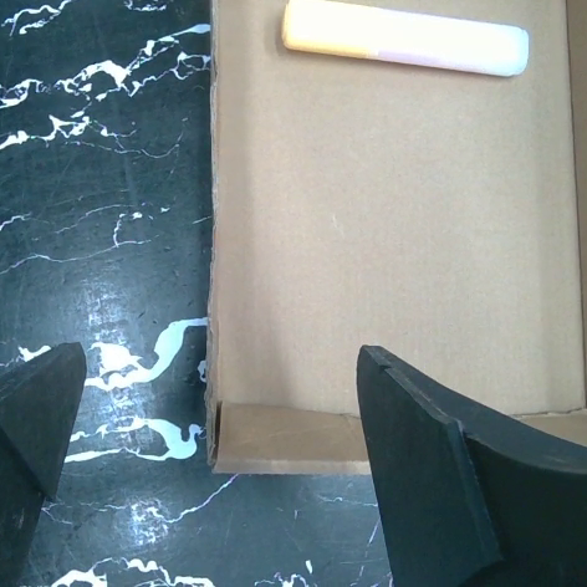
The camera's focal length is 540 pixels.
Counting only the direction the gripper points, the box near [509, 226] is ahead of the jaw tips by 11.0 centimetres.
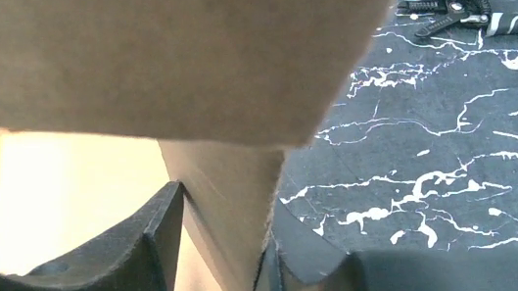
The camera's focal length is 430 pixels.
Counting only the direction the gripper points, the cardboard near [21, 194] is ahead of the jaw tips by 9.7 centimetres.
